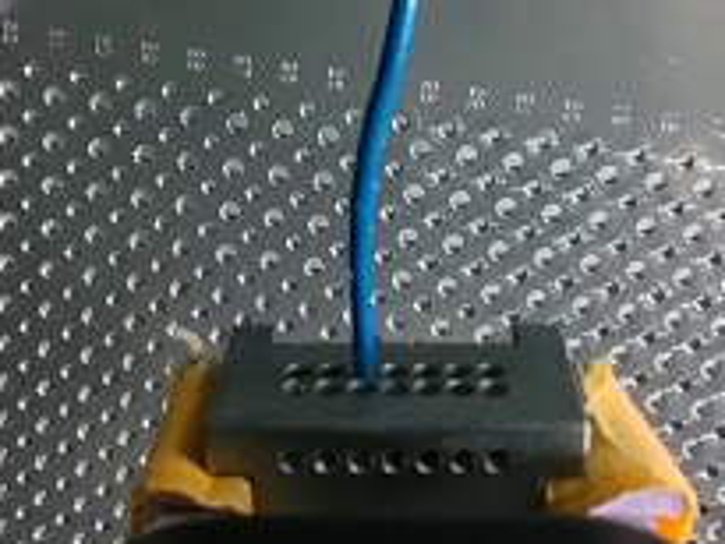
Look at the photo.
**Question:** Is pixel column 76, row 524 or pixel column 634, row 132 the nearer one? Use a full sentence.
**Answer:** Between pixel column 76, row 524 and pixel column 634, row 132, the lens is nearest to pixel column 634, row 132.

**Question:** Please tell me the depth of pixel column 638, row 128 as seen from the camera. A rough figure will do. Use a full sentence.
**Answer:** Pixel column 638, row 128 is at a depth of 0.44 metres.

**Question:** How far does pixel column 334, row 54 lie from the point of view of this shot? A rough figure will do. Use a full sentence.
**Answer:** The estimated depth of pixel column 334, row 54 from the camera is 0.44 metres.

**Question:** the depth at pixel column 221, row 150? A rough figure will do. Use a full sentence.
**Answer:** The z-distance from the camera to pixel column 221, row 150 is 0.46 metres.

**Question:** Measure how far pixel column 638, row 128 and pixel column 705, row 125 are from each other. A rough figure will do. Use a full sentence.
**Answer:** From pixel column 638, row 128 to pixel column 705, row 125 it is 0.03 metres.

**Question:** Give me the range from the camera to pixel column 705, row 125. A rough figure will do. Use a full sentence.
**Answer:** Judging by eye, pixel column 705, row 125 is 0.44 metres from the camera.

**Question:** what is distance of pixel column 235, row 259 to the camera
A rough figure will do. Use a full sentence.
**Answer:** In camera coordinates, pixel column 235, row 259 has a depth of 0.48 metres.

